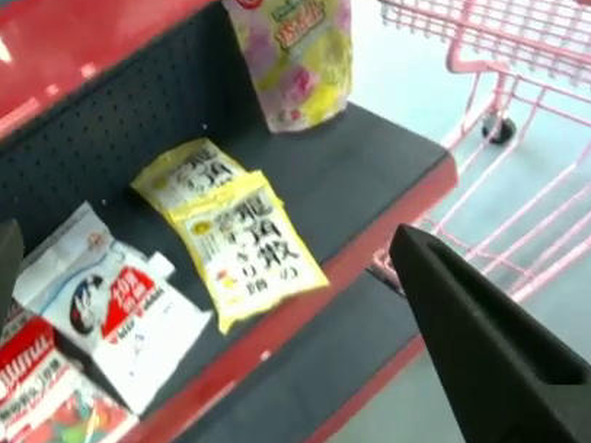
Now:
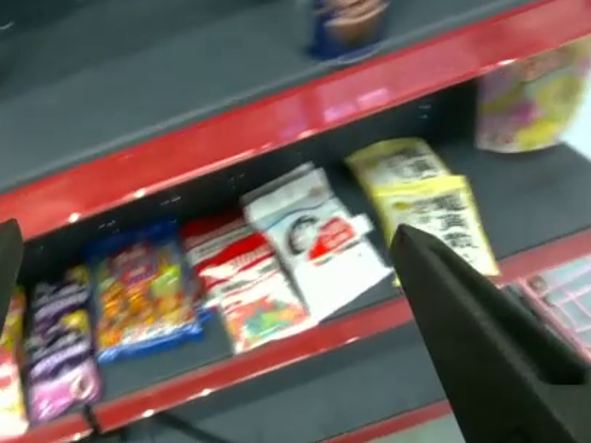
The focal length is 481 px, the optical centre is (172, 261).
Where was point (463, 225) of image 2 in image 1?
[274, 231]
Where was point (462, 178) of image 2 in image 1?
[259, 174]
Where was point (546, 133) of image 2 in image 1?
[330, 99]
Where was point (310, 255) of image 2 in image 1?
[106, 329]
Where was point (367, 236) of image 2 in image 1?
[169, 280]
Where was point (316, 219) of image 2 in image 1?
[101, 278]
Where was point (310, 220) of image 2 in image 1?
[95, 281]
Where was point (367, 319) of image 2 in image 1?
[200, 388]
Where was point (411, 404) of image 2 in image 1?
[299, 429]
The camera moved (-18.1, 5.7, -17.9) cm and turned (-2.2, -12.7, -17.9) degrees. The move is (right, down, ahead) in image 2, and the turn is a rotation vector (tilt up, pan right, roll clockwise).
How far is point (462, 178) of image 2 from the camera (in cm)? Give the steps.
Same point in image 1: (259, 174)
Lens distortion: small
Corrected for the turn = (259, 174) rotated by (2.2, 12.7, 17.9) degrees = (403, 199)
Shift in x = 403 - 462 = -59 px
Pixels from centre = 403 - 172 = 231 px
Depth = (focal length × move right - pixels from centre × move ahead) / shift = (481 × (-18.1) - 231 × (-17.9)) / (-59) = (-8706.1 - (-4134.9)) / (-59) = -4571.2 / (-59) = 77.5 cm
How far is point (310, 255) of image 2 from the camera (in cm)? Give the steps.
Same point in image 1: (106, 329)
Lens distortion: small
Corrected for the turn = (106, 329) rotated by (2.2, 12.7, 17.9) degrees = (197, 303)
Shift in x = 197 - 310 = -113 px
Pixels from centre = 197 - 172 = 25 px
Depth = (focal length × move right - pixels from centre × move ahead) / shift = (481 × (-18.1) - 25 × (-17.9)) / (-113) = (-8706.1 - (-447.5)) / (-113) = -8258.6 / (-113) = 73.1 cm
